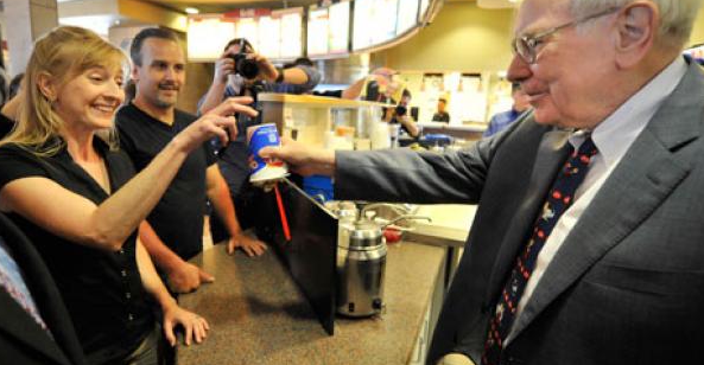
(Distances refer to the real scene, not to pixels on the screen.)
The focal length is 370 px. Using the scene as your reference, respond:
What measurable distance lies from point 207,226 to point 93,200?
6.03 ft

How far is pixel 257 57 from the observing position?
1.82 meters

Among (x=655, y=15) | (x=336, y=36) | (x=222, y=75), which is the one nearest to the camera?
(x=655, y=15)

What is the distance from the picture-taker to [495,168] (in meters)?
1.27

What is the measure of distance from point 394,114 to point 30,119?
4.41 m

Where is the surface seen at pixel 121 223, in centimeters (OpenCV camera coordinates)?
(-63, 11, 99)

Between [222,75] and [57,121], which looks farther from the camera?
[222,75]

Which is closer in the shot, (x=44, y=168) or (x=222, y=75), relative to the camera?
(x=44, y=168)

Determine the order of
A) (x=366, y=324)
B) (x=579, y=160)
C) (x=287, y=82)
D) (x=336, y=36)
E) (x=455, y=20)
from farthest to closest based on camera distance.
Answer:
1. (x=455, y=20)
2. (x=336, y=36)
3. (x=287, y=82)
4. (x=366, y=324)
5. (x=579, y=160)

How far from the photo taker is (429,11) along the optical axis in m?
2.85

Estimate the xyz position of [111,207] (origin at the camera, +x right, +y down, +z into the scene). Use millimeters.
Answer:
(-656, 69, 978)

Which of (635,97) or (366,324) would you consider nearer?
(635,97)

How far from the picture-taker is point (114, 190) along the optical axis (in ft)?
4.12

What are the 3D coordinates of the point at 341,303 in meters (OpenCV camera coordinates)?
(-0.04, 0.38, 1.18)

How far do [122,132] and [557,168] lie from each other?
1738mm

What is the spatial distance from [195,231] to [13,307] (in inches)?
52.4

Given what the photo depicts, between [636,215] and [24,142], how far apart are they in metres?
1.57

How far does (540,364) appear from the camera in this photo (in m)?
0.89

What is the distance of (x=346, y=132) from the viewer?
2.35 m

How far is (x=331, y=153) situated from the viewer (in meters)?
1.35

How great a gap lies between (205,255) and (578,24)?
1.55m

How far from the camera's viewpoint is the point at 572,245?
818 millimetres

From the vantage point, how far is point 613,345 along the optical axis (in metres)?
0.78
